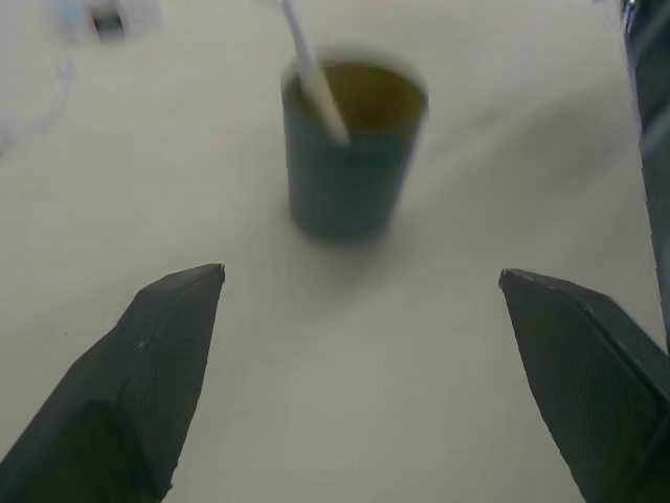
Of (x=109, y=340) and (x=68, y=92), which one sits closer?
(x=109, y=340)

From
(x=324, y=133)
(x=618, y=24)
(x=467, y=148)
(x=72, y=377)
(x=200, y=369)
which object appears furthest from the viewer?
(x=618, y=24)

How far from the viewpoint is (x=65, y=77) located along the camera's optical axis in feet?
1.23

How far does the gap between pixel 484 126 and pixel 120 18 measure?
0.40 m

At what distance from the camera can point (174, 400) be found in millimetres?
70

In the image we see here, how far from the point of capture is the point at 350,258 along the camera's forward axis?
0.26 meters

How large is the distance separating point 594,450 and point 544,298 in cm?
2.8

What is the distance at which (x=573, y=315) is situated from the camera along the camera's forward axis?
0.07m

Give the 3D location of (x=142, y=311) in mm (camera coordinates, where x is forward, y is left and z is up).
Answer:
(70, 33, -10)

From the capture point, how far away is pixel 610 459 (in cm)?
6.3

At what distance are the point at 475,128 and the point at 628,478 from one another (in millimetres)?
320

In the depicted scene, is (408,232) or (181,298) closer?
(181,298)

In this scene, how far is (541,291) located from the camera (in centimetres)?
8.3

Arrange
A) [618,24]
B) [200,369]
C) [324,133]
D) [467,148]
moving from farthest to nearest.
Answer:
[618,24], [467,148], [324,133], [200,369]

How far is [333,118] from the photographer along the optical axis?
21.2 cm

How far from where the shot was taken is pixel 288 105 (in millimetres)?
216

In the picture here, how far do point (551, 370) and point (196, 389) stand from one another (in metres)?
0.07

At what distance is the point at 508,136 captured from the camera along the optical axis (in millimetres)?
335

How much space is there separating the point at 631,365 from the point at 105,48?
0.49 meters

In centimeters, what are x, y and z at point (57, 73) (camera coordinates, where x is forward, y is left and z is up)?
(37.9, 25.8, 16.7)

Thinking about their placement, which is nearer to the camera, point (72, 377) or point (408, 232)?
point (72, 377)

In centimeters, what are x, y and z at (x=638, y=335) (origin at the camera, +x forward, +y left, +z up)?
(6.5, -4.9, -1.3)
